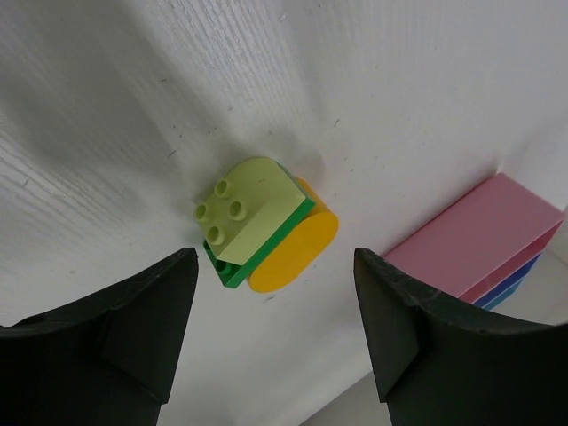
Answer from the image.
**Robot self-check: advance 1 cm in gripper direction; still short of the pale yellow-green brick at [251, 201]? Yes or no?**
Yes

